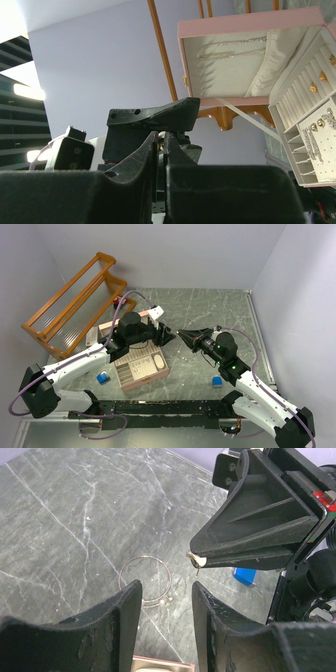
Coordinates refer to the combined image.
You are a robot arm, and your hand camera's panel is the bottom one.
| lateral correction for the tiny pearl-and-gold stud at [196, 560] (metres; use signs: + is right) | 0.020 |
